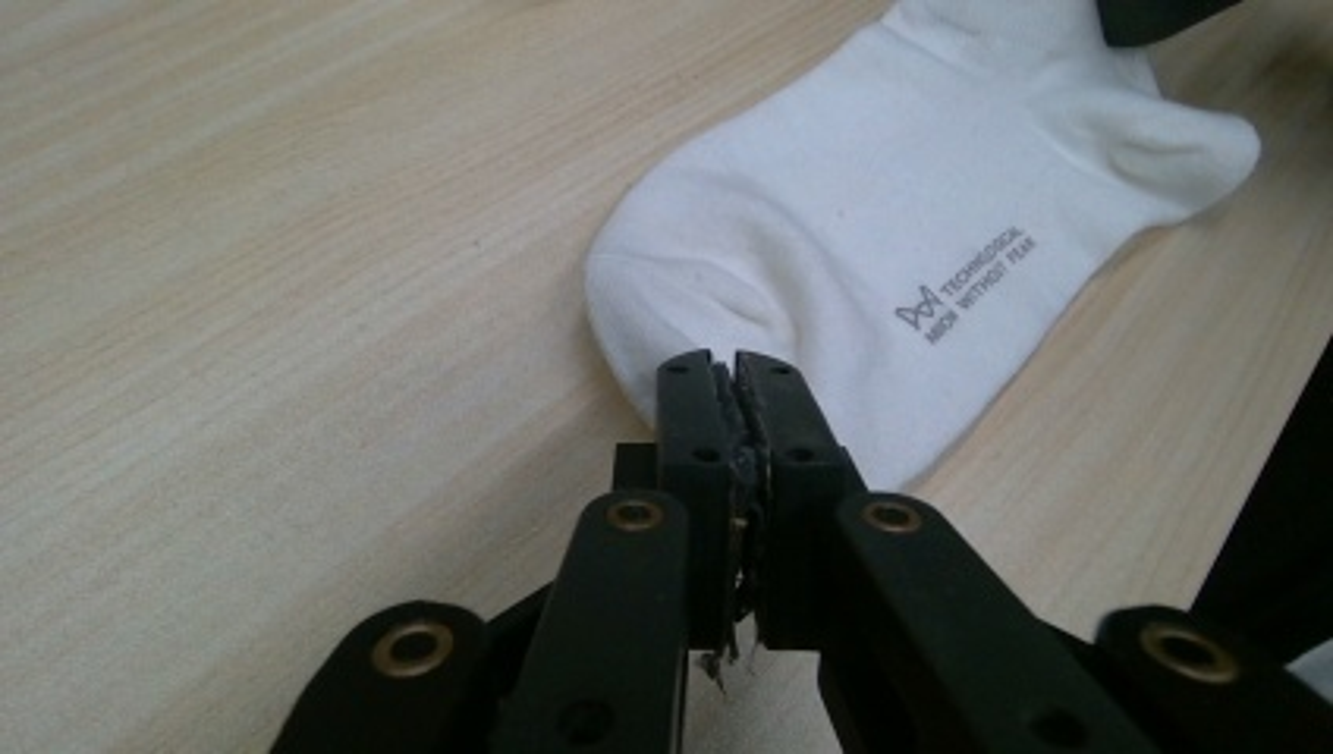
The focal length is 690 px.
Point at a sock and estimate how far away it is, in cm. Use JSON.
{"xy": [869, 237], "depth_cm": 14.7}
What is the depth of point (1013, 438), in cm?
13.5
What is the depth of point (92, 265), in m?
0.113
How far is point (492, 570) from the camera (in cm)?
10.6
